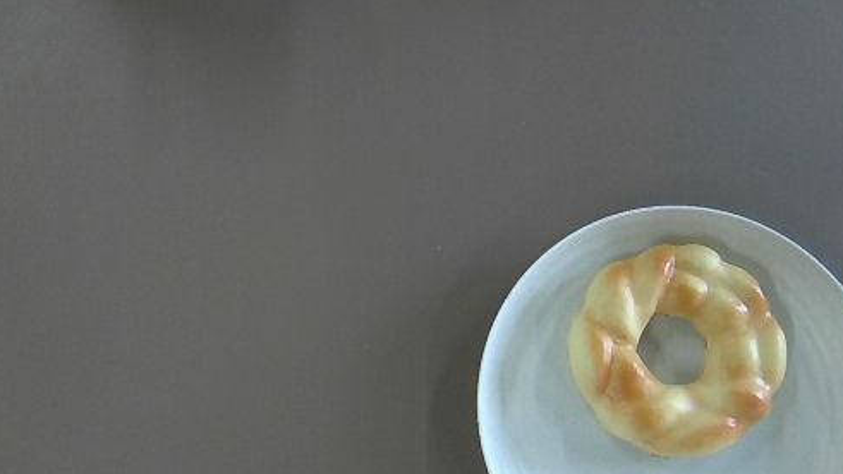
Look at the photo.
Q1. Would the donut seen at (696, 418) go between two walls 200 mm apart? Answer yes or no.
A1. yes

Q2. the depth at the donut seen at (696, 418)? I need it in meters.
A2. about 0.376 m

